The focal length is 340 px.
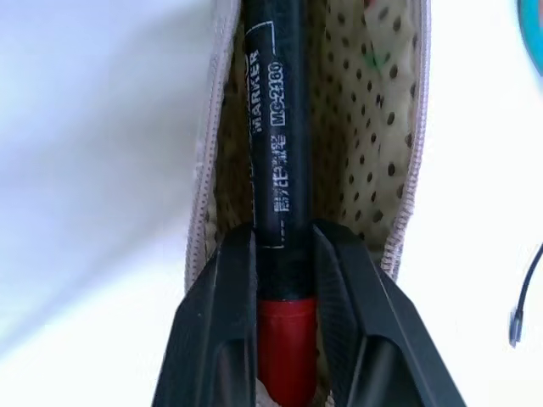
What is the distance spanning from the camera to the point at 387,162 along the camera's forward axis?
0.098 meters

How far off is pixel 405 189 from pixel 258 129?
0.043 meters

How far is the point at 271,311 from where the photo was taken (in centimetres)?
9.0

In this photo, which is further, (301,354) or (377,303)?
(301,354)

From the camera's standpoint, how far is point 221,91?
3.41 inches

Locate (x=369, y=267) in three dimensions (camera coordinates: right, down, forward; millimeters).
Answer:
(22, 14, 70)

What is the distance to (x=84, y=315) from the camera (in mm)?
164

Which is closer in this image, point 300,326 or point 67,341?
point 300,326

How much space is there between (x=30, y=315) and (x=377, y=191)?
6.46 inches

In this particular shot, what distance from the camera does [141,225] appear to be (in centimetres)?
17.8

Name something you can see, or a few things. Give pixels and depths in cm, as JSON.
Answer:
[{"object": "black marker", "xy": [276, 128], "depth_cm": 8.8}]

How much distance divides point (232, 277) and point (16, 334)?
0.145 meters

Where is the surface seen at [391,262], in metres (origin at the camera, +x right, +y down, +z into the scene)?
(0.036, 0.017, 0.095)

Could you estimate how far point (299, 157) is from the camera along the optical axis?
0.091m

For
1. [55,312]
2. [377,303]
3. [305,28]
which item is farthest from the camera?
[55,312]

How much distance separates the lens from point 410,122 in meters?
0.091

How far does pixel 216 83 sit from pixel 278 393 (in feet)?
0.283

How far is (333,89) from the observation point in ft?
0.402
